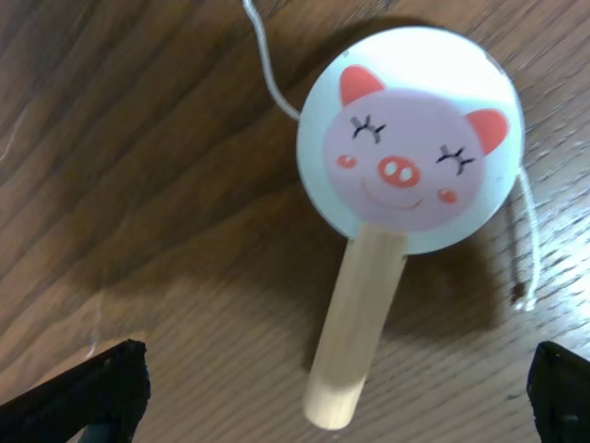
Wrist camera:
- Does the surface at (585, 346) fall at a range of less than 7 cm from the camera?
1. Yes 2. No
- 2
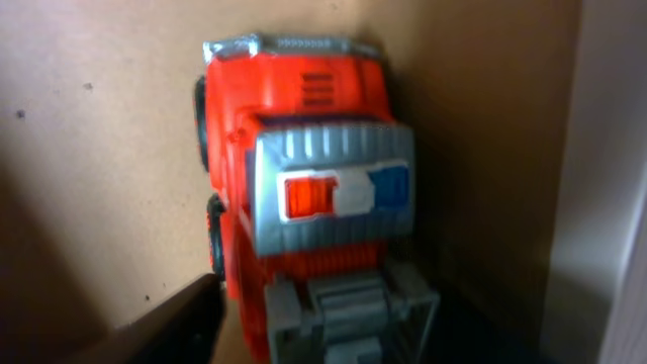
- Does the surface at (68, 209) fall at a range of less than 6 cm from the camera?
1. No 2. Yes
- 1
